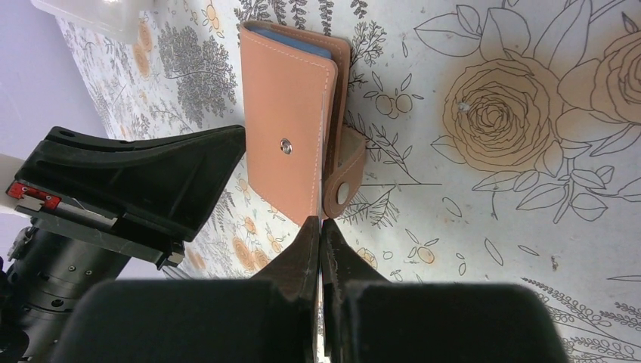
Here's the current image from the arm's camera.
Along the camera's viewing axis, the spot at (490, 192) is 128 millimetres out.
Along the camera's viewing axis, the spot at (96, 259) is 202 millimetres out.
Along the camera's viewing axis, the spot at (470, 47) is 113 millimetres out.
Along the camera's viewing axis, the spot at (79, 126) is 645 millimetres out.
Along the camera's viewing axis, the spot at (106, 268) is 209 millimetres out.
